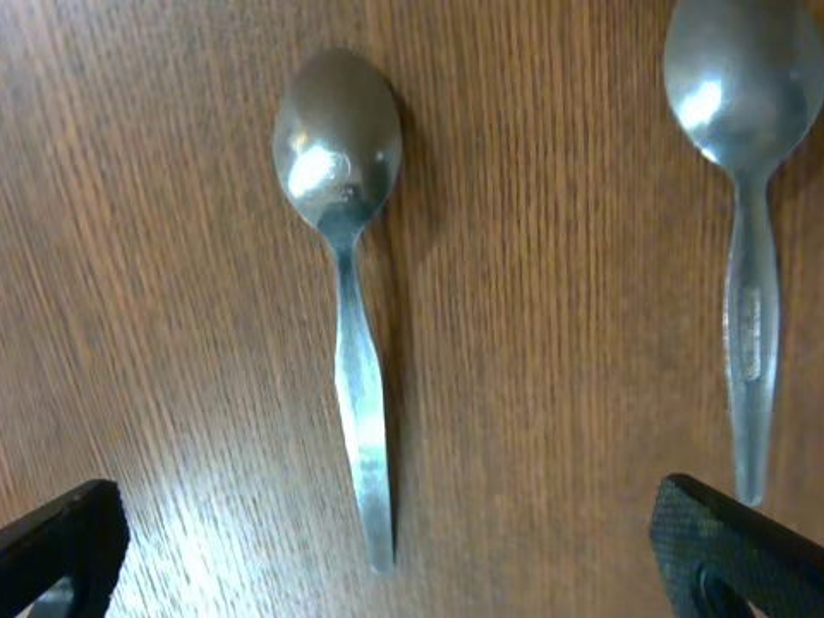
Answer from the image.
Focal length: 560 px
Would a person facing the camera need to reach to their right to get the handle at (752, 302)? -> no
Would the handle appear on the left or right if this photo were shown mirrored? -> left
